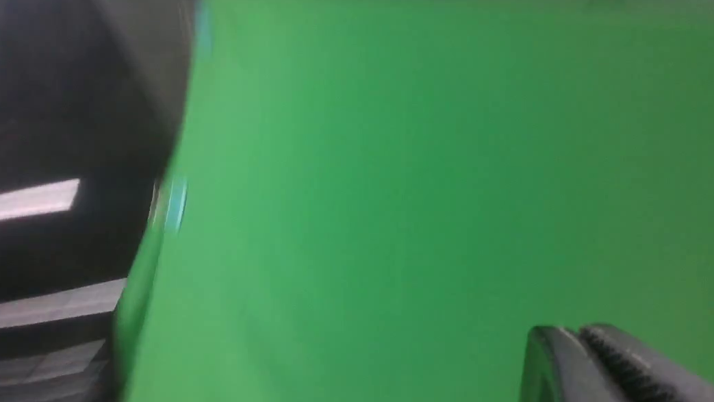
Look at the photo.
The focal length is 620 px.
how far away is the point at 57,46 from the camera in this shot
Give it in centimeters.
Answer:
About 159.6 cm.
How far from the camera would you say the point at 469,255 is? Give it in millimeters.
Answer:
About 556 mm.
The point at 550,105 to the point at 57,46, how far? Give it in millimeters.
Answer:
About 1453 mm.
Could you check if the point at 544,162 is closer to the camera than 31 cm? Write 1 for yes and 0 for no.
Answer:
0
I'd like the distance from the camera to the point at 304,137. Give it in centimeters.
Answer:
About 64.4 cm.
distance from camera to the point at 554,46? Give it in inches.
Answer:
About 21.2 in.
